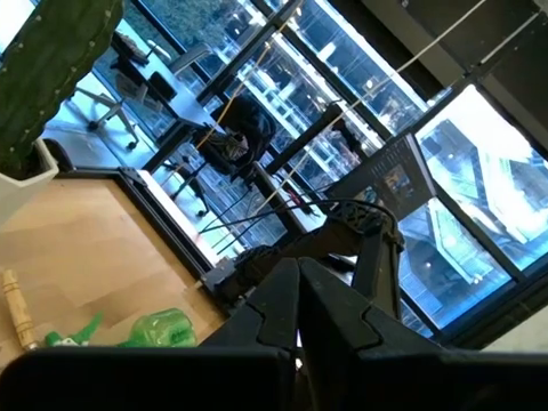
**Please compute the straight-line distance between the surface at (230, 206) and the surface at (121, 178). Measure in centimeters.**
251.1 centimeters

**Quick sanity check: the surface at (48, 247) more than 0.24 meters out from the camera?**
yes

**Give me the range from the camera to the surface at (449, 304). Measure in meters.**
3.294 meters

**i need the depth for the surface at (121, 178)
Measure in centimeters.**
82.4 centimeters

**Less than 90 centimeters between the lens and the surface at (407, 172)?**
no

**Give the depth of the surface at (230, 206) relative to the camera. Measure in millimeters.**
3333 millimeters

